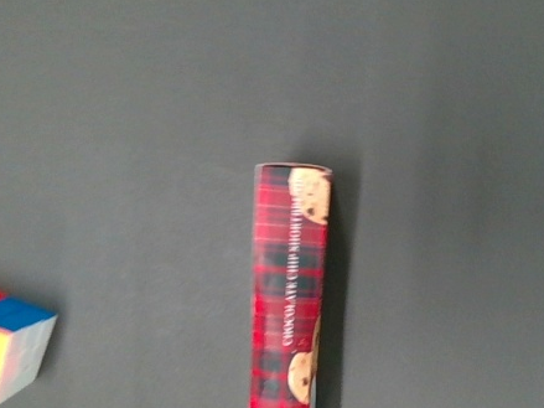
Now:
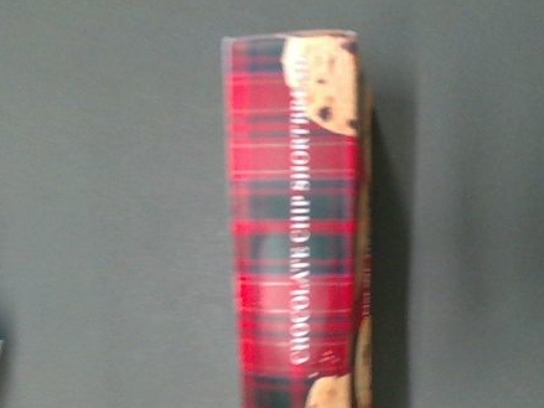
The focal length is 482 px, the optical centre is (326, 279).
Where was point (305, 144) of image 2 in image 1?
[298, 226]
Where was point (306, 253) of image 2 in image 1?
[295, 285]
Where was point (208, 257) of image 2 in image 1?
[215, 265]
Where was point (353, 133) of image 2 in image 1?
[325, 223]
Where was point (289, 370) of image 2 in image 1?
[280, 348]
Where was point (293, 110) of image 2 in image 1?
[293, 208]
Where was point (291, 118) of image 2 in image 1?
[292, 212]
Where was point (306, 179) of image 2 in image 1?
[298, 245]
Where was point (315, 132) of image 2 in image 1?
[304, 220]
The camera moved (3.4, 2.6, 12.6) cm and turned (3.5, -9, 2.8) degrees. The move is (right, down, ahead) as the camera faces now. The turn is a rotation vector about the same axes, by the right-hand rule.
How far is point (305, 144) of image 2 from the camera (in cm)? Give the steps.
Match in image 1: (298, 226)
Lens distortion: small
With the camera's turn undone = (298, 226) rotated by (-3.5, 9, -2.8) degrees = (372, 255)
Parallax in y = 255 - 144 = 111 px
Pixels from centre = 255 - 279 = -24 px
Depth = (focal length * move down - pixels from centre * move ahead) / parallax = (482 * 2.6 - (-24) * 12.6) / 111 = (1253.2 - (-302.4)) / 111 = 1555.6 / 111 = 14.0 cm
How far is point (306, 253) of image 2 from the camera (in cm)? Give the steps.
Match in image 1: (295, 285)
Lens distortion: small
With the camera's turn undone = (295, 285) rotated by (-3.5, 9, -2.8) degrees = (372, 314)
Parallax in x = 372 - 306 = 66 px
Pixels from centre = 372 - 326 = 46 px
Depth = (focal length * move right - pixels from centre * move ahead) / parallax = (482 * 3.4 - 46 * 12.6) / 66 = (1638.8 - 579.6) / 66 = 1059.2 / 66 = 16.0 cm
